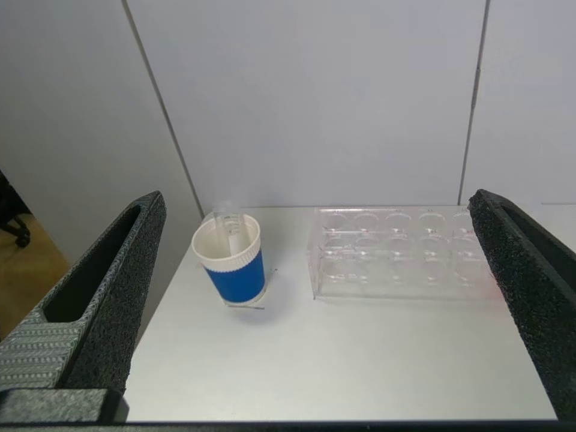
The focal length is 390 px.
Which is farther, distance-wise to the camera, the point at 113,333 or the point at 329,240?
the point at 329,240

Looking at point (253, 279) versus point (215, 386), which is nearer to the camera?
point (215, 386)

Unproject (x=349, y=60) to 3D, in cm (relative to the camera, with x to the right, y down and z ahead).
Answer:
(7.3, -18.6, 45.9)

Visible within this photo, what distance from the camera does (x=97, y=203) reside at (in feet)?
2.54

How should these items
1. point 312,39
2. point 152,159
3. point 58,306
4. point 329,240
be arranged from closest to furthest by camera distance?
point 58,306 < point 312,39 < point 329,240 < point 152,159

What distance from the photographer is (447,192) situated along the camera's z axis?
0.56 meters

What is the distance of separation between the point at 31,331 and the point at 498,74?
50.5 cm

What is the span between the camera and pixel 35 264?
1950 mm

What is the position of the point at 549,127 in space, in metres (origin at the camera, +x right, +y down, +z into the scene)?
(0.323, -0.109, 0.473)

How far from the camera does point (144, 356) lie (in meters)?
0.46

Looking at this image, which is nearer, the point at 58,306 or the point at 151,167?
the point at 58,306

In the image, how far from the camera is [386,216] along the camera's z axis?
21.47 inches

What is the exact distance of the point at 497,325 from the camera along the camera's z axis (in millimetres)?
416

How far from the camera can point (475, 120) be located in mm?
483

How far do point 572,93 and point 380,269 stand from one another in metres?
0.30

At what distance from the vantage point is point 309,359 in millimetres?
420

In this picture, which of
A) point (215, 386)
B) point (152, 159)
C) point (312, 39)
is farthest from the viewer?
point (152, 159)

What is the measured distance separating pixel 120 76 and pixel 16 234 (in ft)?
6.84

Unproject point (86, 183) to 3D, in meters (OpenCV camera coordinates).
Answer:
(-0.387, -0.063, 0.741)

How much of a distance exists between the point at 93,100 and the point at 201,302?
0.35m

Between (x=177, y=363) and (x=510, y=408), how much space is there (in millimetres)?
339

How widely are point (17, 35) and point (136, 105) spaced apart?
0.19 m

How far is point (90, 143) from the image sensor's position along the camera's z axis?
0.66 meters
